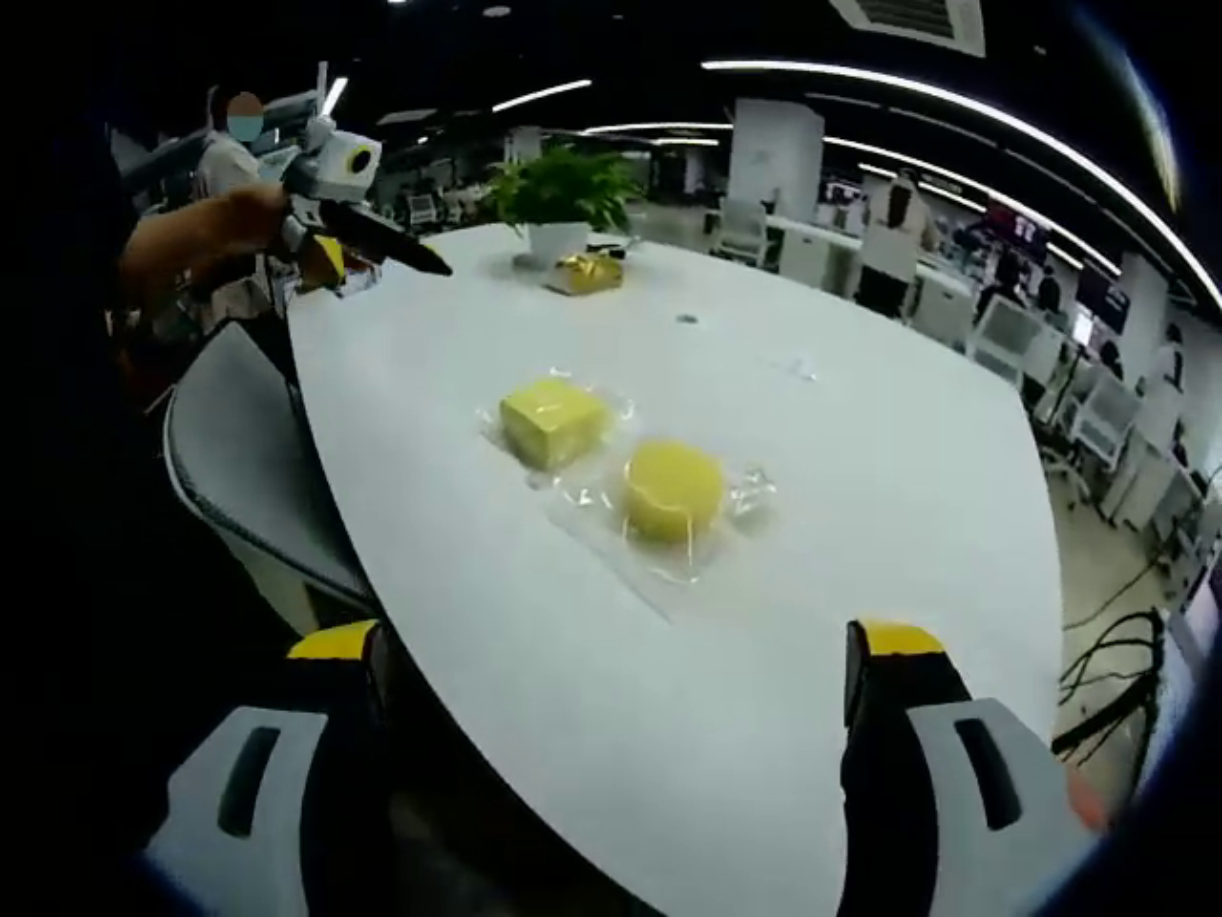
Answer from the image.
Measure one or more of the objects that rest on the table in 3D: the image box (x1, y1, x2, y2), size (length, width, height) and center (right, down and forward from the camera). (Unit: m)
- yellow round sponge: [626, 441, 724, 543], [0.073, 0.064, 0.042], [0.048, 0.029, 0.313] m

